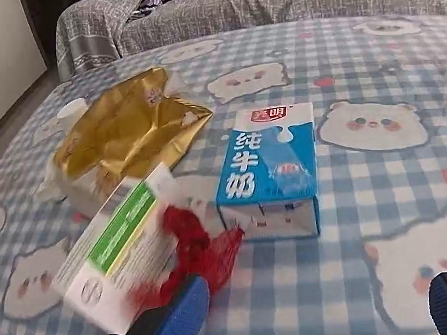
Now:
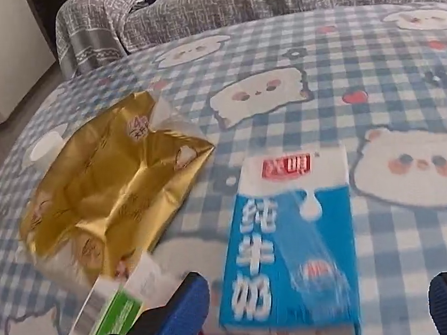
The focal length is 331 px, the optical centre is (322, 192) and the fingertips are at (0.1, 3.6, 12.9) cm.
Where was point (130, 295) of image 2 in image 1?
[148, 187]
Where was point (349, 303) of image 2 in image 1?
[309, 184]
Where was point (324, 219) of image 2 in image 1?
[294, 141]
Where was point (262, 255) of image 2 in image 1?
[249, 161]
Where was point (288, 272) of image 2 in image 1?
[267, 169]
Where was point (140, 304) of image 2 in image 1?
[155, 196]
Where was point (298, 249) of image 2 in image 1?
[275, 157]
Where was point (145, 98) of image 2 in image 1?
[161, 73]
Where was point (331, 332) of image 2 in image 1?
[297, 212]
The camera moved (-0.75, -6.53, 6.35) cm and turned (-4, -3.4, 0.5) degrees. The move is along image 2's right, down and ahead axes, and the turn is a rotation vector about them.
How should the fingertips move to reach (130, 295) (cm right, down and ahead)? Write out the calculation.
Match in image 1: (148, 187)
Lens distortion: too large to triangulate
Depth ≈ 13.3 cm
Right of the camera ≈ -9.2 cm
Down from the camera ≈ 4.9 cm
Offset = (right, down, depth) - fingertips = (-9.2, 4.9, 13.3) - (0.1, 3.6, 12.9) = (-9.3, 1.3, 0.4) cm
Is that point where the fingertips would close? no
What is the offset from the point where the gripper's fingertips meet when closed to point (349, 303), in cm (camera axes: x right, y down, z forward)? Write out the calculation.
Match in image 1: (309, 184)
Lens distortion: small
Corrected for the turn = (309, 184) rotated by (4, 3.4, -0.5) degrees = (328, 161)
Disparity in y = 161 - 303 = -142 px
Pixels from centre = 161 - 192 = -31 px
Depth = (focal length × move down - pixels from centre × move ahead) / disparity = (331 × (-6.53) - (-31) × 6.35) / (-142) = (-2161.43 - (-196.85)) / (-142) = -1964.58 / (-142) = 13.8 cm
Right of the camera ≈ 1.2 cm
Down from the camera ≈ 4.8 cm
Offset = (right, down, depth) - fingertips = (1.2, 4.8, 13.8) - (0.1, 3.6, 12.9) = (1.1, 1.2, 0.9) cm
Is that point where the fingertips would close? maybe
